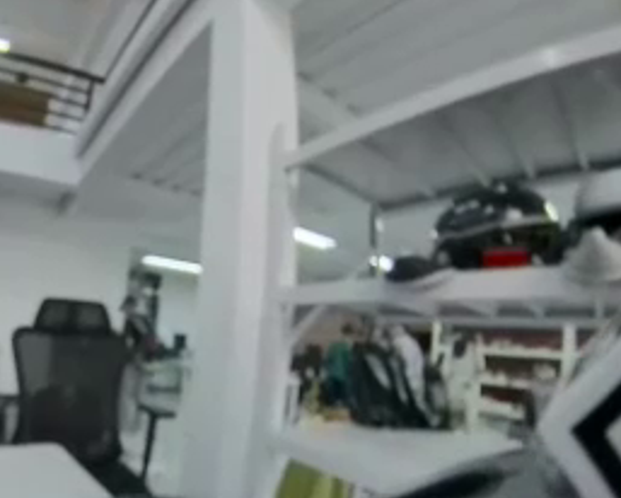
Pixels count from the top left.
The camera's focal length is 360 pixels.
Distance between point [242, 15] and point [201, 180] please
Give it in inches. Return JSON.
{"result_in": 94.5}
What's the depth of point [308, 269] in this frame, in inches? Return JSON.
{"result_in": 223.4}
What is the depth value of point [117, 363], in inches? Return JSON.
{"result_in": 51.2}
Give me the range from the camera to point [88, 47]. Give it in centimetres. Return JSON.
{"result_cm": 417.1}
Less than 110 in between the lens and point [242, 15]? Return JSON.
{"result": true}
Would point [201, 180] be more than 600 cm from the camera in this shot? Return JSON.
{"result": false}
